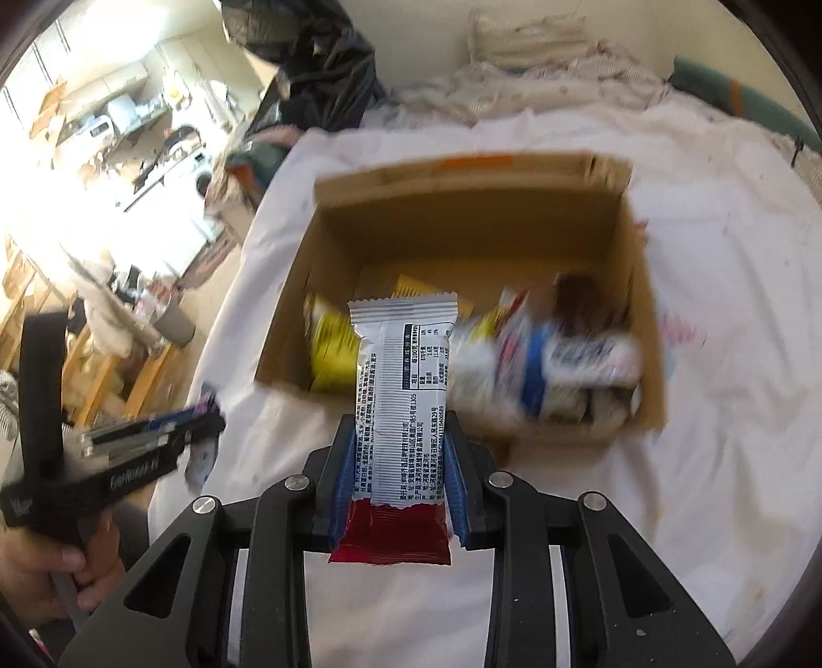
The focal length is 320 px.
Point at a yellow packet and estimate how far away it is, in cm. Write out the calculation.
Location: (329, 332)
Opposite edges: (329, 302), (337, 391)
Apparent span = sqrt((337 - 329)^2 + (391 - 302)^2) = 89 px
True span: about 7.2 cm
Distance = focal length * true span / apparent span = 320 * 7.2 / 89 = 25.9 cm
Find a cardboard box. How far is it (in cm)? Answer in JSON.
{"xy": [478, 226], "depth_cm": 28.4}
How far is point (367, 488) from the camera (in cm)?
10.1
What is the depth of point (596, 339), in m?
0.183
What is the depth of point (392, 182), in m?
0.421
